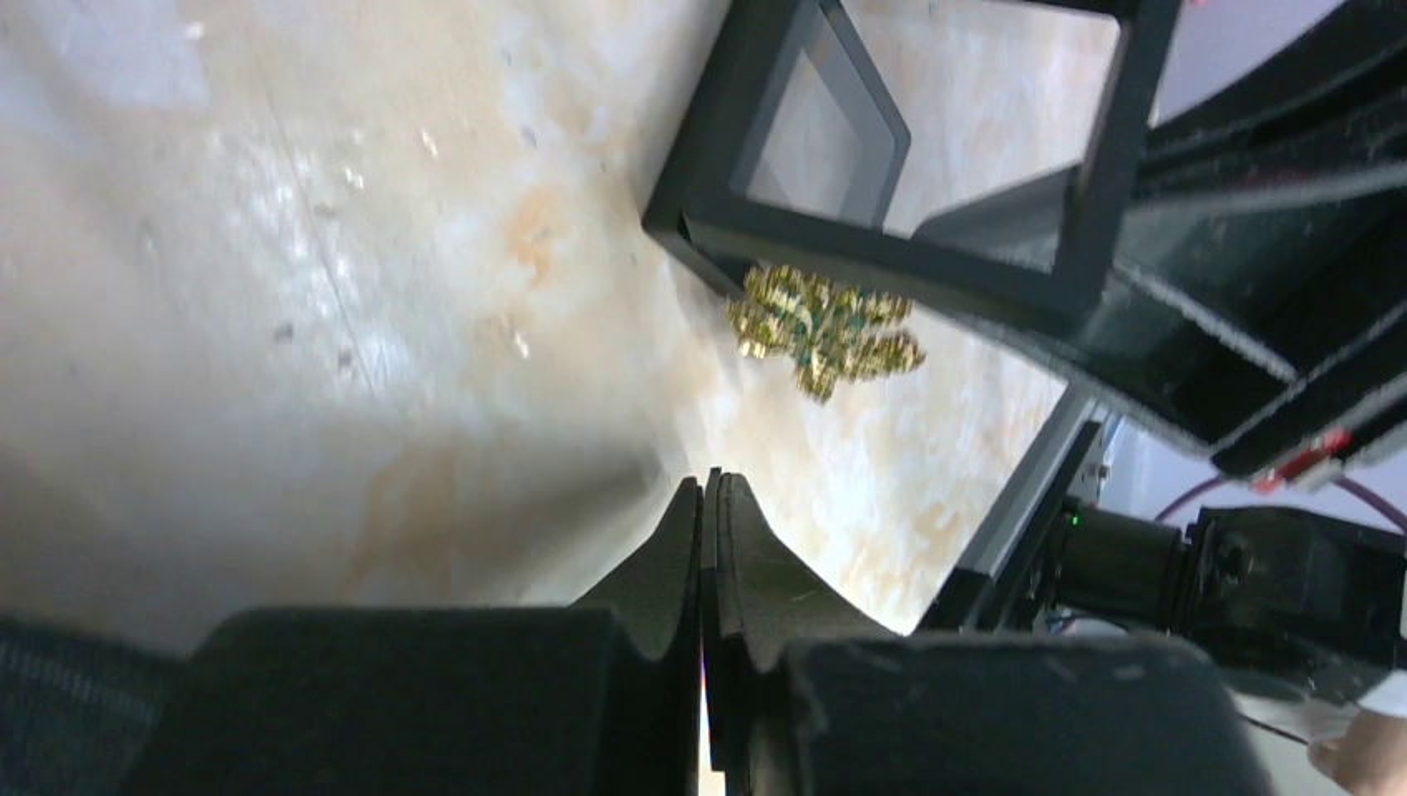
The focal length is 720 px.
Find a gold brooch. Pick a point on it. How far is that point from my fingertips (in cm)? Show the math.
Where the fingertips would meet: pixel (715, 491), depth ~ 14.9 cm
Gold brooch: pixel (808, 319), depth ~ 14.6 cm
Ahead = object depth - fingertip depth = 14.6 - 14.9 = -0.3 cm
Right of the fingertips ~ 1.9 cm
Down from the fingertips ~ -3.5 cm
Straight-line distance = sqrt(ahead**2 + right**2 + down**2) = sqrt((-0.3)**2 + 1.9**2 + (-3.5)**2) = 4.0 cm
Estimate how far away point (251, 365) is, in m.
0.090
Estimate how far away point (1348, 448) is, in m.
0.145
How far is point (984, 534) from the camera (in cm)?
35.5
